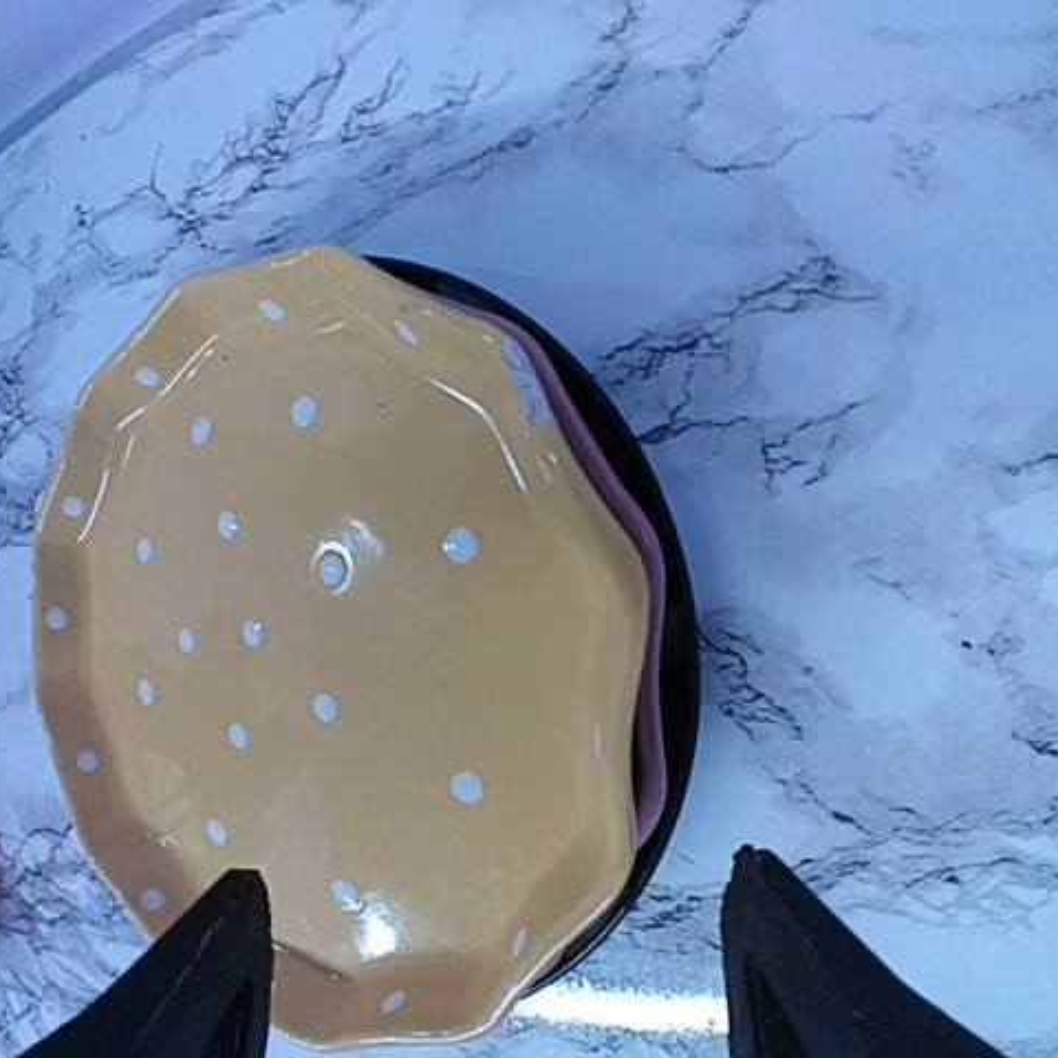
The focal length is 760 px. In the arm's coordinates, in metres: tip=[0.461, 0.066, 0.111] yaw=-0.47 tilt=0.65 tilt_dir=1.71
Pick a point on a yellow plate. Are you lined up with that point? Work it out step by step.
Yellow plate: pixel (336, 640)
Going straight down, the gripper lands at: (585, 812)
Offset right in the image ≈ -0.062 m
Offset up in the image ≈ 0.029 m
Image right, in the arm's axes = (cos(yaw), sin(yaw)) = (cos(-0.47), sin(-0.47)) = (0.892, -0.453)
Image up, in the arm's axes = (-sin(yaw), cos(yaw)) = (0.453, 0.892)
Move = offset right · image right + offset up · image up = -0.062 · (0.892, -0.453) + 0.029 · (0.453, 0.892) = (-0.042, 0.054) m
New position = tip + move = (0.461, 0.066) + (-0.042, 0.054) = (0.419, 0.120) m
Length of the move = √((-0.042)² + 0.054²) = 0.068 m
Lined up (within 0.02 m)? 0.068 ≥ 0.02, so no
